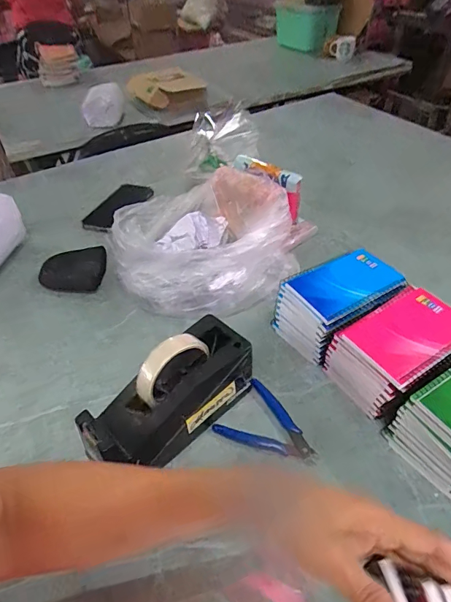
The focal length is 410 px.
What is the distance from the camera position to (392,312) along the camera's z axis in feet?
1.595

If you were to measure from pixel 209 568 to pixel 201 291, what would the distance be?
338 mm

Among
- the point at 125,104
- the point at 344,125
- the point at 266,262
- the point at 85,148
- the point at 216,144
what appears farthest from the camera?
the point at 125,104

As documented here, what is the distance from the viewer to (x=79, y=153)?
1.631 metres

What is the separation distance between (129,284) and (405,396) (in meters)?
0.424

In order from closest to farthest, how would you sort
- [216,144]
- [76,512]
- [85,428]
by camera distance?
[76,512] < [85,428] < [216,144]

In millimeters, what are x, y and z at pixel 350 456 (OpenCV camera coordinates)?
(142, 177, 467)

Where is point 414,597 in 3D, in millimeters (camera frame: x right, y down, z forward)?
(121, 190, 265)

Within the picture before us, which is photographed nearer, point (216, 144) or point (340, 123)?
point (216, 144)

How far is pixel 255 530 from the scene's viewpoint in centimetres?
40.9

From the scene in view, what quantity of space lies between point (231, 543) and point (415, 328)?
0.986 feet

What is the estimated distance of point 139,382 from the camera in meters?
0.423

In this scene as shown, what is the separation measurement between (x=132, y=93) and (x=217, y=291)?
1736mm

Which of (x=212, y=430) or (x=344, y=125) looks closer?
(x=212, y=430)

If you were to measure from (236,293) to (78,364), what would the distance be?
25.1 cm

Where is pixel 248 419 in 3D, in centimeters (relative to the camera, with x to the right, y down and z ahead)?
(2.8, 14.7, 51.1)

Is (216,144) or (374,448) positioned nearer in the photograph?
(374,448)

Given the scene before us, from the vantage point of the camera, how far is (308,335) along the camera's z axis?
537mm

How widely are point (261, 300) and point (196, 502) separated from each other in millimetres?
382

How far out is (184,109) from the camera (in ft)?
6.463

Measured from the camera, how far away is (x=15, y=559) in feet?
0.923

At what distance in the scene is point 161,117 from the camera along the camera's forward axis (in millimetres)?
1857

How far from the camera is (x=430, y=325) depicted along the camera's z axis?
0.471m
